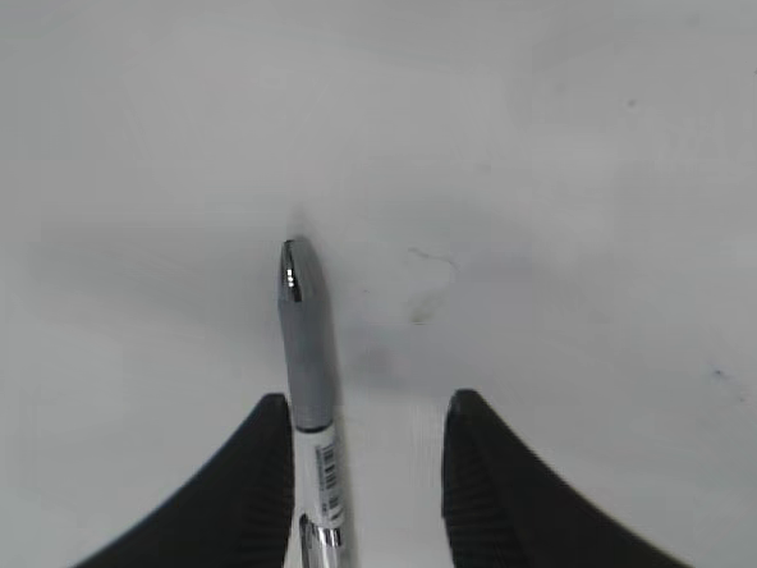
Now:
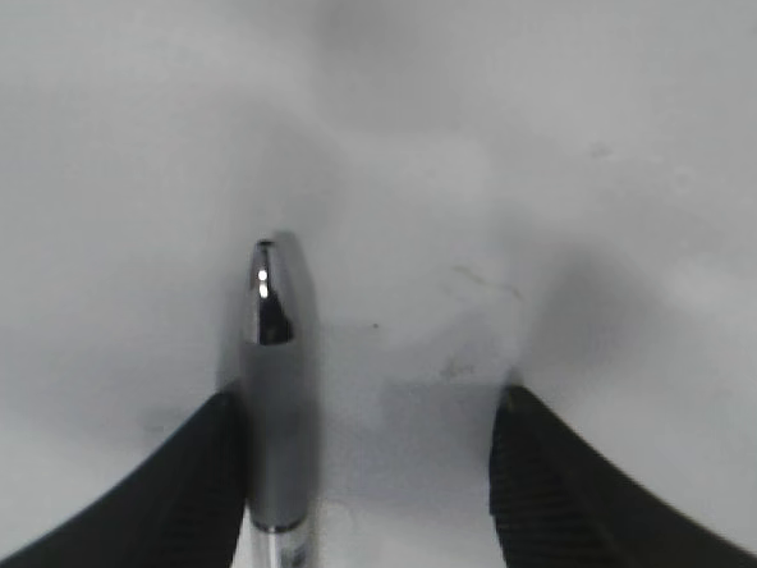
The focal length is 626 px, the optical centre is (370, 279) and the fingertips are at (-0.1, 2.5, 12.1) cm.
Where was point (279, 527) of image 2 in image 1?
[312, 429]
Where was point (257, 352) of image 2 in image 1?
[288, 307]
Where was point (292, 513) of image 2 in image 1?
[320, 420]
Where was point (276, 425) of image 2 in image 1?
[304, 354]
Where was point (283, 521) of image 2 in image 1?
[314, 424]
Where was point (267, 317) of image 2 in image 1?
[293, 292]
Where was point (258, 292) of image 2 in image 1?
[287, 282]
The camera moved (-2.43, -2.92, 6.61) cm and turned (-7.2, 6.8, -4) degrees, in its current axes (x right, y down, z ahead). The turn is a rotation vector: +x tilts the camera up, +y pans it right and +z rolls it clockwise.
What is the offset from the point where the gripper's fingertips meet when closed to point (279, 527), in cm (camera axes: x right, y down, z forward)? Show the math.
Match in image 1: (312, 429)
Lens distortion: small
Without the rotation = (312, 429) rotated by (7.2, -6.8, 4) degrees = (230, 343)
Parallax in y = 343 - 527 = -184 px
Pixels from centre = 343 - 279 = 64 px
Depth = (focal length * move down - pixels from centre * move ahead) / parallax = (626 * (-2.92) - 64 * 6.61) / (-184) = (-1827.92 - 423.04) / (-184) = -2250.96 / (-184) = 12.2 cm
Right of the camera = (x - centre x) * depth / focal length = (279 - 370) * 12.2 / 626 = -1.8 cm
Down from the camera = (y - centre y) * depth / focal length = (527 - 279) * 12.2 / 626 = 4.8 cm
Offset = (right, down, depth) - fingertips = (-1.8, 4.8, 12.2) - (-0.1, 2.5, 12.1) = (-1.7, 2.3, 0.1) cm
If I closed now, would that point be between the fingertips? no
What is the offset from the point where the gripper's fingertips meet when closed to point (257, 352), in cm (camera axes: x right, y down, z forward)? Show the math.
Match in image 1: (288, 307)
Lens distortion: small
Without the rotation = (288, 307) rotated by (7.2, -6.8, 4) degrees = (211, 219)
Parallax in y = 219 - 352 = -133 px
Pixels from centre = 219 - 279 = -60 px
Depth = (focal length * move down - pixels from centre * move ahead) / parallax = (626 * (-2.92) - (-60) * 6.61) / (-133) = (-1827.92 - (-396.6)) / (-133) = -1431.32 / (-133) = 10.8 cm
Right of the camera = (x - centre x) * depth / focal length = (257 - 370) * 10.8 / 626 = -1.9 cm
Down from the camera = (y - centre y) * depth / focal length = (352 - 279) * 10.8 / 626 = 1.3 cm
Offset = (right, down, depth) - fingertips = (-1.9, 1.3, 10.8) - (-0.1, 2.5, 12.1) = (-1.8, -1.2, -1.3) cm
If I closed now, would that point be between the fingertips? maybe
